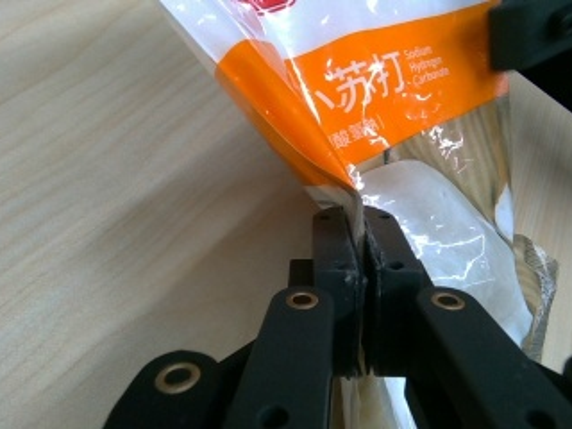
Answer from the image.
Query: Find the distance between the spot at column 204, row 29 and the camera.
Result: Approximately 8.0 cm.
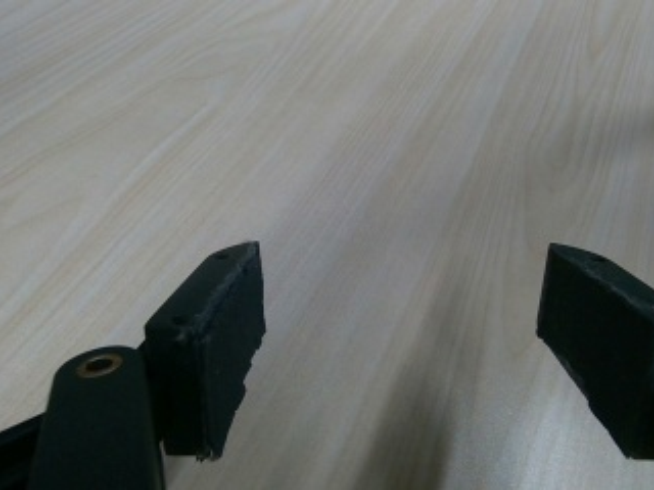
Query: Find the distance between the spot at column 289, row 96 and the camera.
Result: Approximately 21.7 cm.
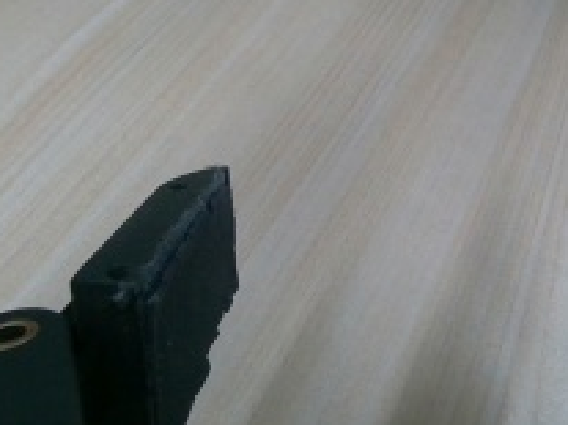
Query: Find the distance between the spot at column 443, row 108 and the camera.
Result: Approximately 16.6 cm.
